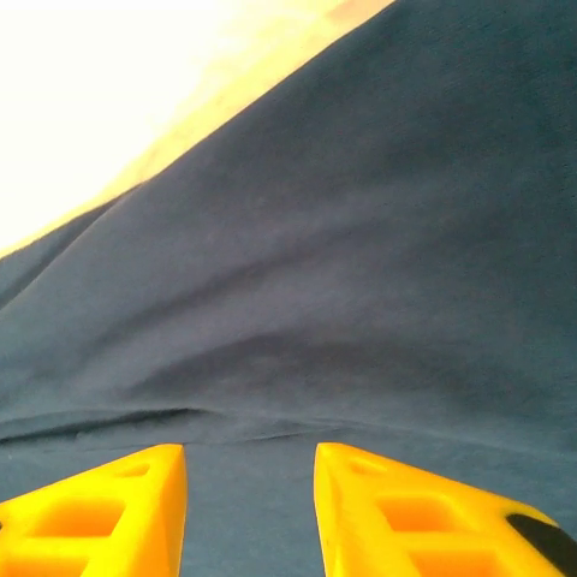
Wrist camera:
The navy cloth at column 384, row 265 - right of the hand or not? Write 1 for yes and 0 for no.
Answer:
1
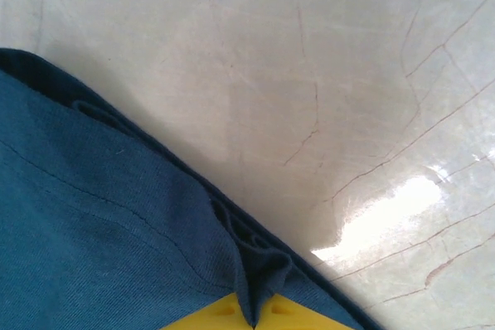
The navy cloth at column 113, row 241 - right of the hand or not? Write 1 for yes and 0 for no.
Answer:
0
